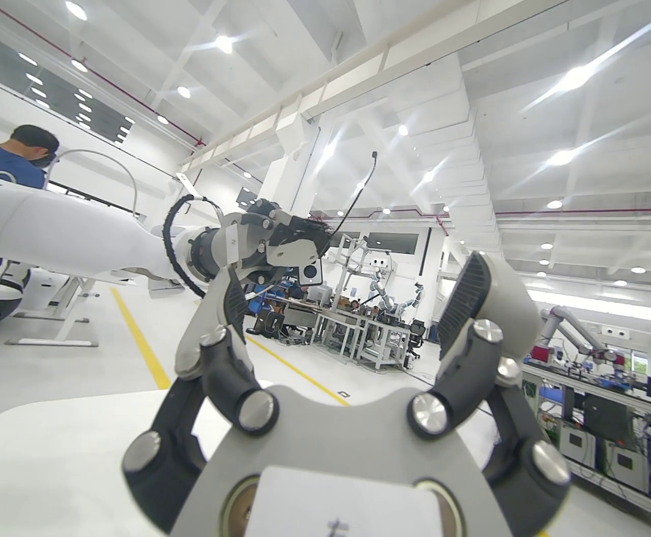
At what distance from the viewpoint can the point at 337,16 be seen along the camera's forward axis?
11.716 feet

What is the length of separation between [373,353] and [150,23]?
7230mm

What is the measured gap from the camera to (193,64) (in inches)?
185.28

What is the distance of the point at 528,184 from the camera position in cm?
458.9

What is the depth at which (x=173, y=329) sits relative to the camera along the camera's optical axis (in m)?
2.94

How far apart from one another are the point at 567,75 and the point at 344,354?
535.7 cm

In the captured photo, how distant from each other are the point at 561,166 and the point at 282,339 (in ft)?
19.08

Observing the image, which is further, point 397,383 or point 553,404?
point 397,383

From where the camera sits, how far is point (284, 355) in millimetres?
3248

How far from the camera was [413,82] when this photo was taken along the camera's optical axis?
339.6cm

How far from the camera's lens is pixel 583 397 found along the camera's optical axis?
2.50 metres

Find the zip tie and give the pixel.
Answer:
[355,199]

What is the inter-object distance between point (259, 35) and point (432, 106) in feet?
10.41

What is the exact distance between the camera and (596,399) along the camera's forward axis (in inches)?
94.94

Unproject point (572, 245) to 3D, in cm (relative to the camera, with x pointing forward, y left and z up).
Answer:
(522.1, -522.9, 12.8)

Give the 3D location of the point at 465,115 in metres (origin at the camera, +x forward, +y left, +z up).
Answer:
(3.575, -1.903, 2.151)

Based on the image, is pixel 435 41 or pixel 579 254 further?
pixel 579 254

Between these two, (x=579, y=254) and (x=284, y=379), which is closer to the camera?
(x=284, y=379)
